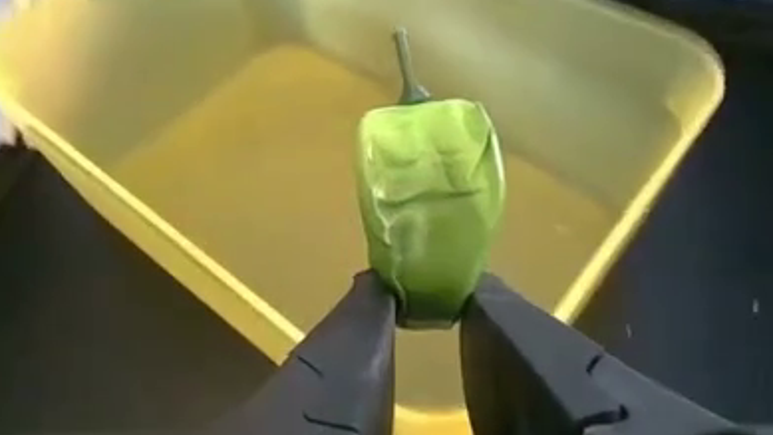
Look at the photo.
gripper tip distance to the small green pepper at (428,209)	3 cm
